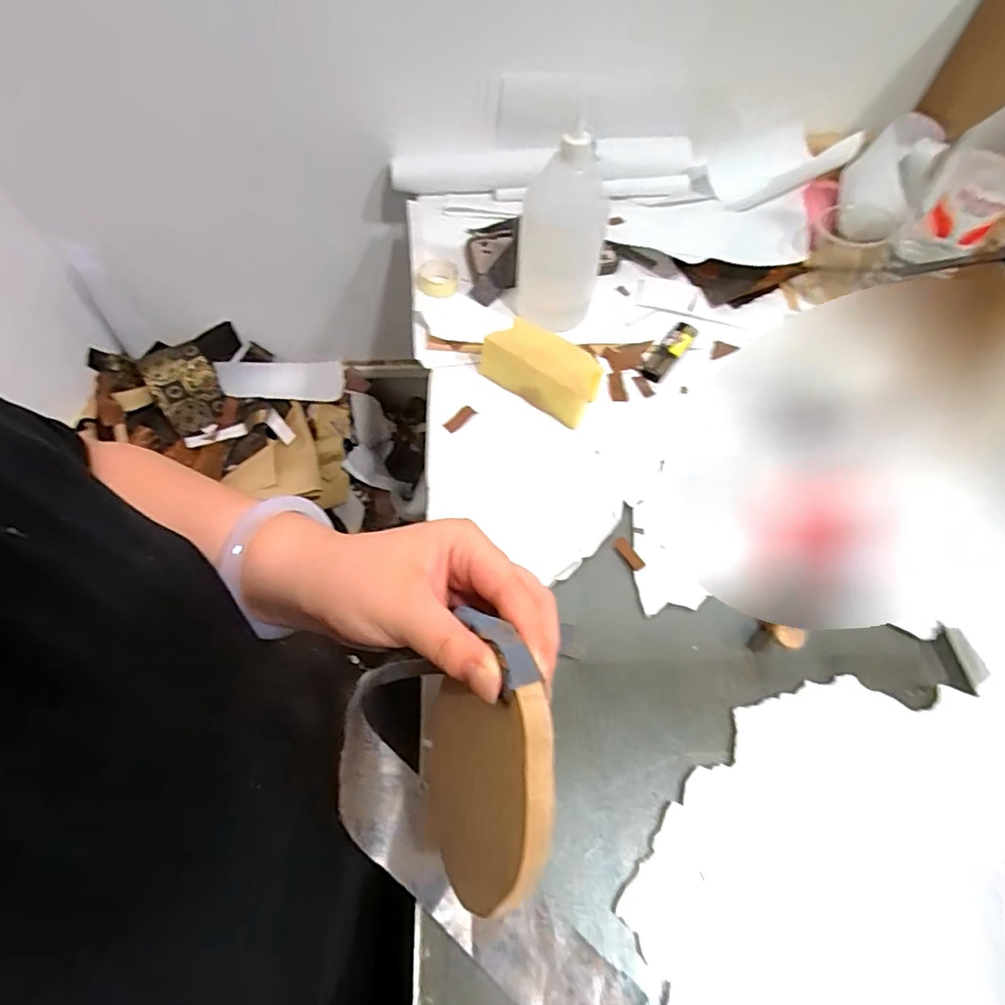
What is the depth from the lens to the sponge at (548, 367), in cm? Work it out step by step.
Edges: (488, 335), (595, 399)
Physical size across the line of sight ~ 11.5 cm
Apparent size = sqrt((595 - 488)**2 + (399 - 335)**2) = 125 px
Focal length ~ 560 px
Depth = focal length * physical size / apparent size = 560 * 11.5 / 125 = 51.5 cm
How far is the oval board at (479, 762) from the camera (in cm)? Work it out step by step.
Edges: (489, 614), (487, 918)
Physical size across the line of sight ~ 13.1 cm
Apparent size = sqrt((489 - 487)**2 + (918 - 614)**2) = 304 px
Depth = focal length * physical size / apparent size = 560 * 13.1 / 304 = 24.1 cm
